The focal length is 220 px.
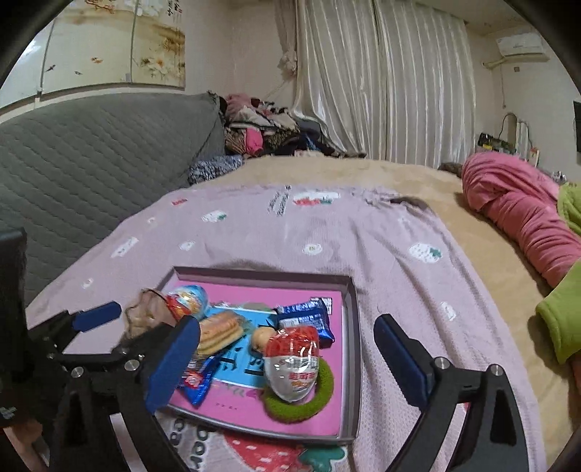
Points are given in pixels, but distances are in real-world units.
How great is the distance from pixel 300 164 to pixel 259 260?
3.146 ft

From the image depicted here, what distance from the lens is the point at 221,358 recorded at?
24.1 cm

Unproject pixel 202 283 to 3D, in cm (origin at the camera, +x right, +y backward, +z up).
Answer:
(-14.9, -36.3, -5.2)

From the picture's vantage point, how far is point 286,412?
172 millimetres

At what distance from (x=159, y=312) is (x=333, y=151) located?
2.054 m

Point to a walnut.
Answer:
(261, 338)

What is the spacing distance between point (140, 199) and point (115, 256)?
0.454 meters

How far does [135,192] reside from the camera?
0.749m

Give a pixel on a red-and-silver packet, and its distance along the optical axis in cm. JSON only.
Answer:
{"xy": [292, 359], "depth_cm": 18.1}

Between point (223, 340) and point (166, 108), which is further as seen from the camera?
point (166, 108)

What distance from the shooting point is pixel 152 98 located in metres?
0.812

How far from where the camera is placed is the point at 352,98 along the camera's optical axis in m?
1.890

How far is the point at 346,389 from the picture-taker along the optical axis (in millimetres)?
199

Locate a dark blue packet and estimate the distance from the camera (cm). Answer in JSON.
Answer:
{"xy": [309, 318], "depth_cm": 26.5}

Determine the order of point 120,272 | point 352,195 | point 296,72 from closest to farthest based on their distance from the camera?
1. point 120,272
2. point 352,195
3. point 296,72

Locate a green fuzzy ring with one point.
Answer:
(309,399)

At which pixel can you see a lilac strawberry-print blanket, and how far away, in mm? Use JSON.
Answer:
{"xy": [363, 236], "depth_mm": 435}

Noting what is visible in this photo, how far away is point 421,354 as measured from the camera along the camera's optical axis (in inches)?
2.84

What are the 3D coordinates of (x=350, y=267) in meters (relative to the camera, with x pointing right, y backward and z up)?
(0.103, -0.363, -0.023)

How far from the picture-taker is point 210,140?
4.230ft

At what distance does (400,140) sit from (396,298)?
245.6 cm

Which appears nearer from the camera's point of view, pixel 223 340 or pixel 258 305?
pixel 223 340

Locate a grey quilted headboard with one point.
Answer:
(91,153)
